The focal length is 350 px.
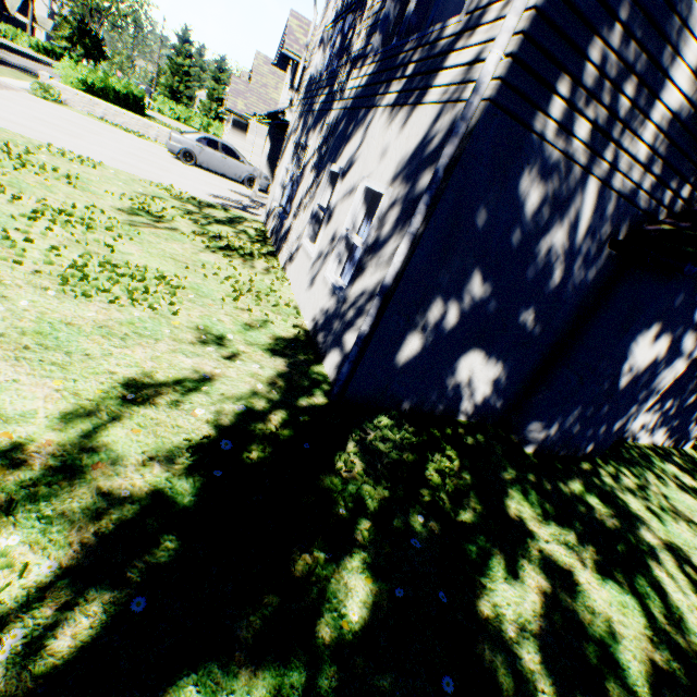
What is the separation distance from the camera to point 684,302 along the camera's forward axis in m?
4.55

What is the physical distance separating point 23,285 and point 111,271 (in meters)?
1.14

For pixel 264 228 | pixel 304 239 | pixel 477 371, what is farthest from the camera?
pixel 264 228

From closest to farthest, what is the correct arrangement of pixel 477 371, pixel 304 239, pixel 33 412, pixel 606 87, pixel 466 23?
pixel 33 412
pixel 606 87
pixel 466 23
pixel 477 371
pixel 304 239

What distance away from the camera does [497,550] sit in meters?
3.42

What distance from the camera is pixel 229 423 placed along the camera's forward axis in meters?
3.46

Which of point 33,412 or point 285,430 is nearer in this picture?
point 33,412

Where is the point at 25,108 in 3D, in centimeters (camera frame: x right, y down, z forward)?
(-1194, -888, 1289)

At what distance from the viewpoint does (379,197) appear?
17.1 feet

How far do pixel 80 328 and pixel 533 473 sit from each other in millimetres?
5996

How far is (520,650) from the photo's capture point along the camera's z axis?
2.64 m

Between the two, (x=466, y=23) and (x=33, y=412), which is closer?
(x=33, y=412)

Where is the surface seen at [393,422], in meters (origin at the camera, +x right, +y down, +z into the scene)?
(0.59, 0.96, 4.54)

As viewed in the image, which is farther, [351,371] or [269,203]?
[269,203]

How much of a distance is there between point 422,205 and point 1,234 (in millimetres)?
5473

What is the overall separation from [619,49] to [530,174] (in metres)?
1.19

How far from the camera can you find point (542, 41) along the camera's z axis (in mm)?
2967

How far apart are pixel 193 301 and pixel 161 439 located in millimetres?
2886

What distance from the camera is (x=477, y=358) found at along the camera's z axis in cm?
484

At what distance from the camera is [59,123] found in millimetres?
12953

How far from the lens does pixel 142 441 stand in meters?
2.89

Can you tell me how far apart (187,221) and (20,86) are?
1653cm

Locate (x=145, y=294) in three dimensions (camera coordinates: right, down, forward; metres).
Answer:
(-2.82, -0.75, 4.84)
